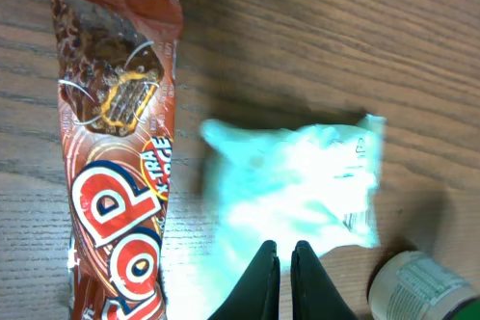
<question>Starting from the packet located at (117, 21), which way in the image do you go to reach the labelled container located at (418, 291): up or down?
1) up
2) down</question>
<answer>2) down</answer>
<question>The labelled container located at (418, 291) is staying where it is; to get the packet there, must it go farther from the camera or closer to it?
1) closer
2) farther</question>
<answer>2) farther</answer>
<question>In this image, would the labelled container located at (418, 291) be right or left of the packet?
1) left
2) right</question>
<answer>2) right</answer>
